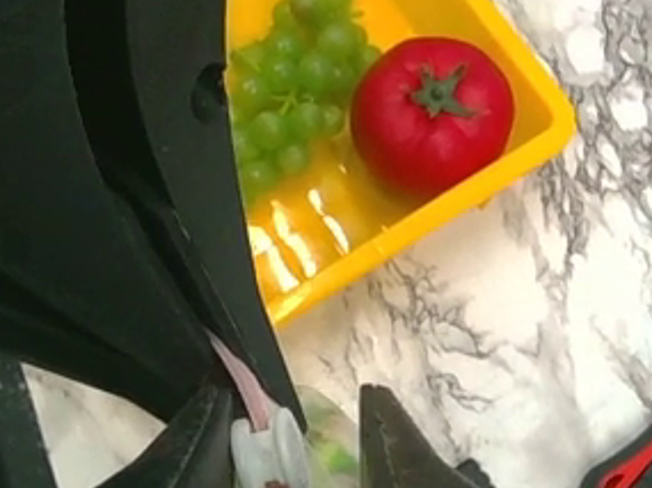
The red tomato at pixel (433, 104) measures 7.9 centimetres across.
